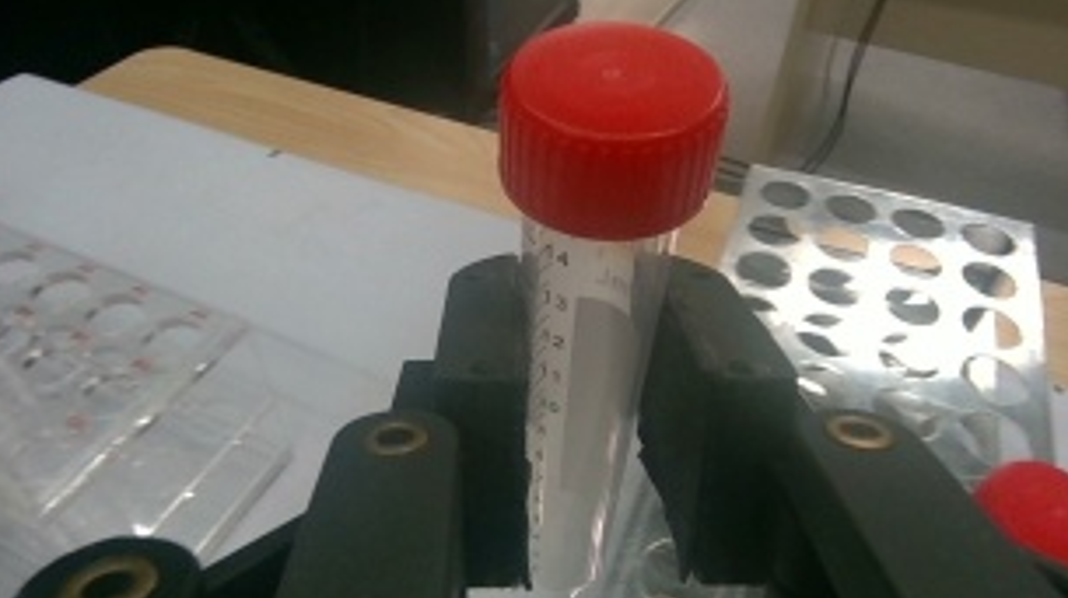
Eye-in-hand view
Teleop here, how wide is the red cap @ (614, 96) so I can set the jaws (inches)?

It measures about 0.7 in.

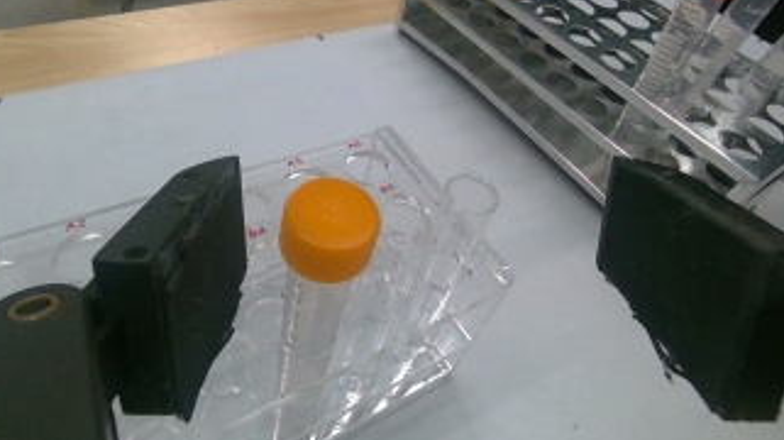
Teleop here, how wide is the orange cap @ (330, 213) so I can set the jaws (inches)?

It measures about 0.8 in.

